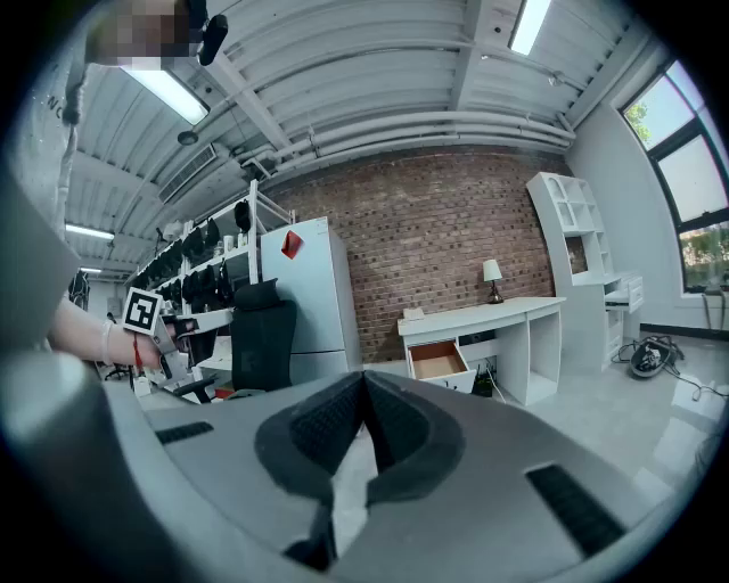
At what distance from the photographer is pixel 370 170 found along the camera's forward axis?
1608mm

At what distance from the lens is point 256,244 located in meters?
1.131

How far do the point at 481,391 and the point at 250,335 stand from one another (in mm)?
1769

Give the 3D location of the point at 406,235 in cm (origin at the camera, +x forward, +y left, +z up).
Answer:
(154.1, -39.1, 52.2)

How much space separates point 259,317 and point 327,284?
1.437 ft

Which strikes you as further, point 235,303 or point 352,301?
point 352,301

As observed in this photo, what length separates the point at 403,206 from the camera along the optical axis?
1.548 metres

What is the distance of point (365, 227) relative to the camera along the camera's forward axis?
5.254 ft

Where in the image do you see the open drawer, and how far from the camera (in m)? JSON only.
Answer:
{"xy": [439, 360], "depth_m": 0.991}

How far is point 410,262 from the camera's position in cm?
153.0

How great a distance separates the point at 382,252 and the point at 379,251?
0.079ft

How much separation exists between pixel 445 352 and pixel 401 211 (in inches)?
50.88

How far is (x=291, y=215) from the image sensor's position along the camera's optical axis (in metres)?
1.622

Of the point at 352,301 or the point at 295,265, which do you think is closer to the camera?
the point at 295,265

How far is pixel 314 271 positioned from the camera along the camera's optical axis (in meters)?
1.016

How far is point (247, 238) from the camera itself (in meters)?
1.076

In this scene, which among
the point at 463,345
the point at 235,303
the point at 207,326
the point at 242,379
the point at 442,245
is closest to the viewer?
the point at 207,326

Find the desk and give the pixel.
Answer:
[501,311]

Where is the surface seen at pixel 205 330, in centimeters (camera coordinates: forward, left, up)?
(23.1, 27.2, -6.9)
